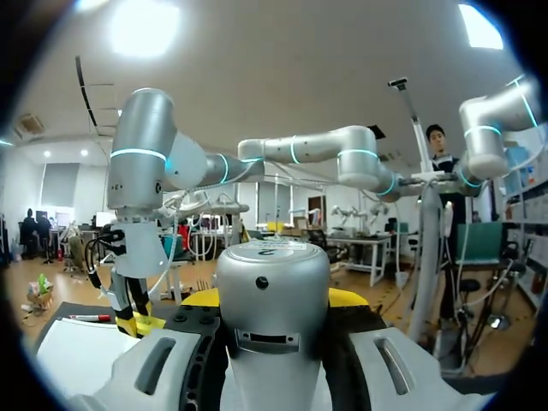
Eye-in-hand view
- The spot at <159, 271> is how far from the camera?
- 0.2 m
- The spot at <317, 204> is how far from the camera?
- 5.1 m
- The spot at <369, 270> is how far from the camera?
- 3.0 m
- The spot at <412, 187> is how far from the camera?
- 0.6 m
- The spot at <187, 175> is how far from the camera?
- 0.3 m
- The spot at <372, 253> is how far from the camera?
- 3.1 m
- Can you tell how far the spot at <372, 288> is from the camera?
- 2.3 m
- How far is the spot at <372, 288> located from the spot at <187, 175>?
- 2.8 m
